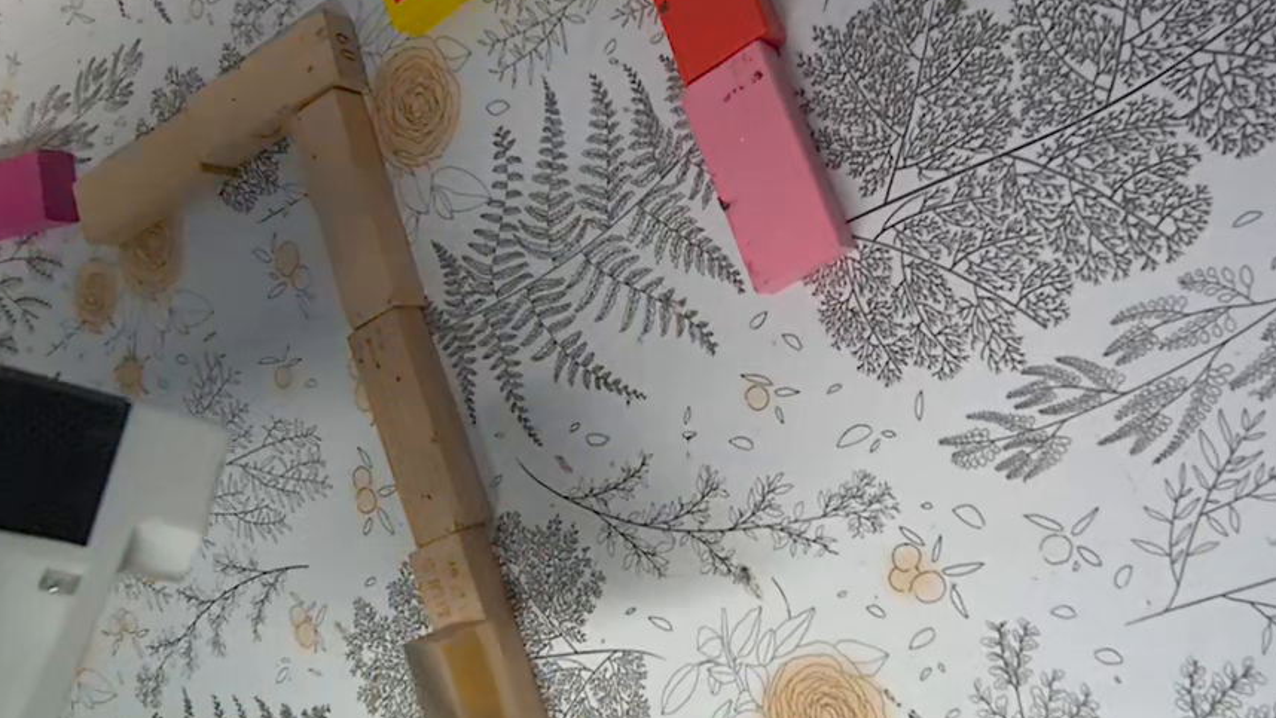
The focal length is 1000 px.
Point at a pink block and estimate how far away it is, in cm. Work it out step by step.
Location: (744, 112)
Endpoints: (723, 62), (808, 274)
Apparent size = √((808 − 723)² + (274 − 62)²) = 228 px
True size ≈ 6.2 cm
Depth = focal length × true size ÷ apparent size = 1000 × 6.2 ÷ 228 = 27.2 cm
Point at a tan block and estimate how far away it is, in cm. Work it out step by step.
Location: (348, 180)
Endpoints: (321, 93), (385, 310)
Apparent size = √((385 − 321)² + (310 − 93)²) = 226 px
True size ≈ 7.6 cm
Depth = focal length × true size ÷ apparent size = 1000 × 7.6 ÷ 226 = 33.6 cm
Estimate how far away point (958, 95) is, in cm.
27.4
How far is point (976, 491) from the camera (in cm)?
27.8
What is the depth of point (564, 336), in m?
0.331
